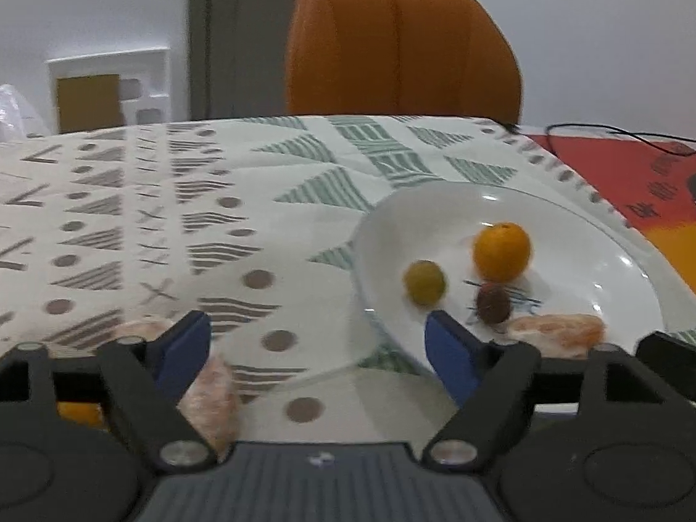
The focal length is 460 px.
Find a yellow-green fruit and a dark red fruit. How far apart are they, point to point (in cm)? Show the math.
Yellow-green fruit: at (424, 282), depth ≈ 26.4 cm
Dark red fruit: at (492, 303), depth ≈ 24.8 cm
Offset in the image plane ≈ 4.0 cm
Depth offset = 26.4 - 24.8 = 1.6 cm
Total distance = √(offset in the image plane² + depth offset²) = √(4.0² + 1.6²) = 4.3 cm
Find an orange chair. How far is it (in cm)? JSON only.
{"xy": [400, 44], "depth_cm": 78.8}
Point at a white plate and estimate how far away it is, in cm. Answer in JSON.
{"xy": [626, 273], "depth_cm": 26.7}
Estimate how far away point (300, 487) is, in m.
0.052
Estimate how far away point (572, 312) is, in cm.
27.0
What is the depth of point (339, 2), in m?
0.702
